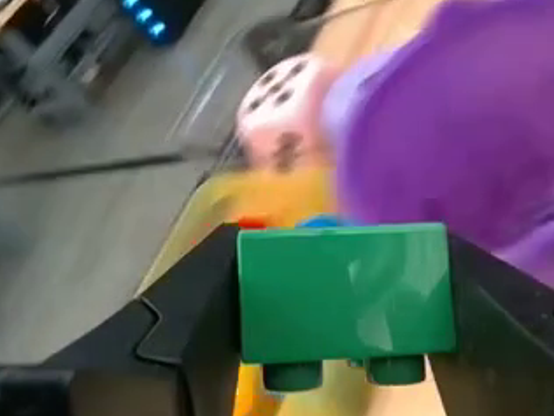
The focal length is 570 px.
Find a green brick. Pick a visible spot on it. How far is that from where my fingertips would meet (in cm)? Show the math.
Where the fingertips would meet: pixel (336, 254), depth ≈ 11.0 cm
Green brick: pixel (344, 286), depth ≈ 8.4 cm
Forward = object depth − fingertip depth = 8.4 − 11.0 = -2.6 cm
Right of the fingertips ≈ -0.1 cm
Down from the fingertips ≈ 0.0 cm
Total distance = √(forward² + right² + down²) = √((-2.6)² + (-0.1)² + 0.0²) = 2.6 cm
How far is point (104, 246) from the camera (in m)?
2.52
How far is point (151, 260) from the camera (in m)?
2.23
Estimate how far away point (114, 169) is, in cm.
301.0
